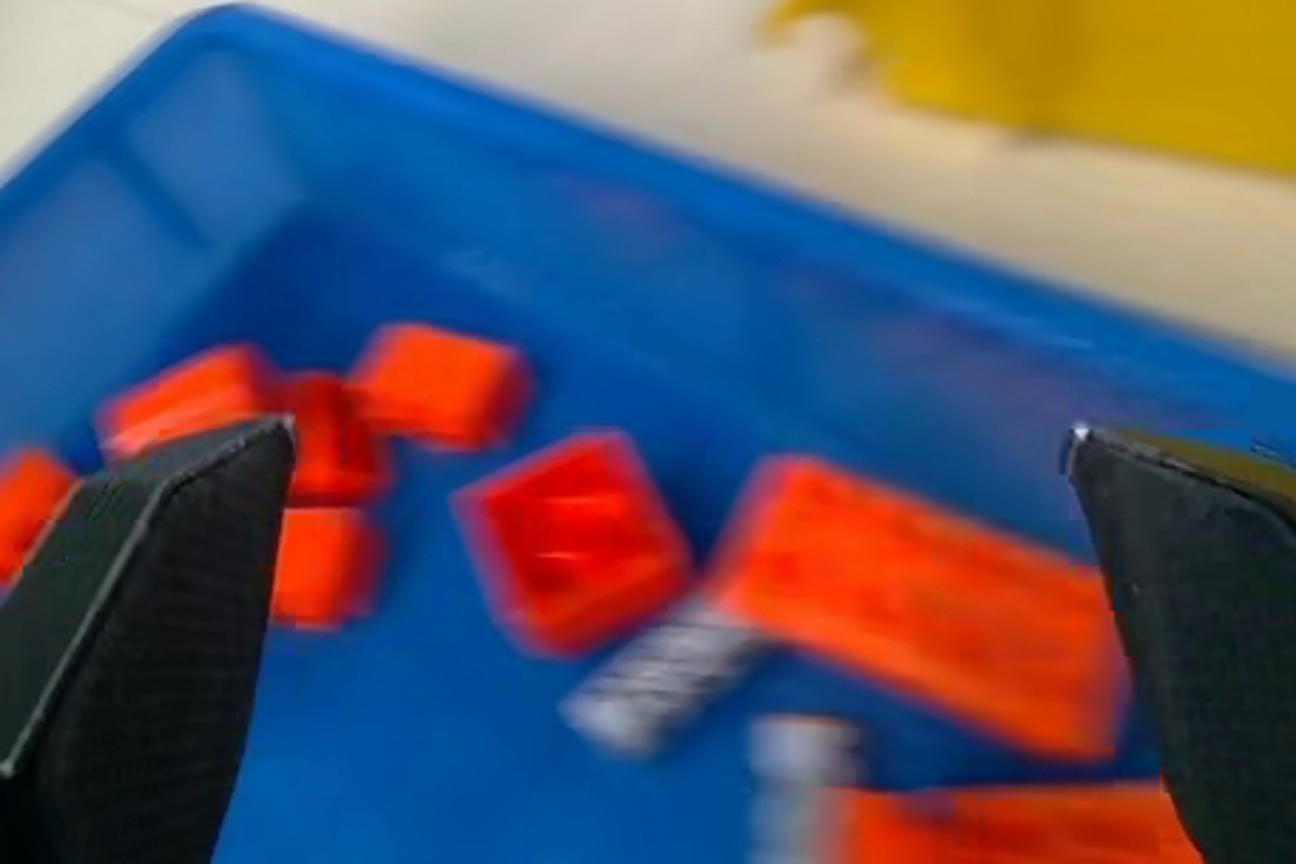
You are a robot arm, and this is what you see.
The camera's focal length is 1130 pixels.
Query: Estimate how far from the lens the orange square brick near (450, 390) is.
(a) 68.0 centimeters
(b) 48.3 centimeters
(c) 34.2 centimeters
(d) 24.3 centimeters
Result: (d) 24.3 centimeters
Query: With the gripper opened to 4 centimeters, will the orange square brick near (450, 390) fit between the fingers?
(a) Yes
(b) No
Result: (a) Yes
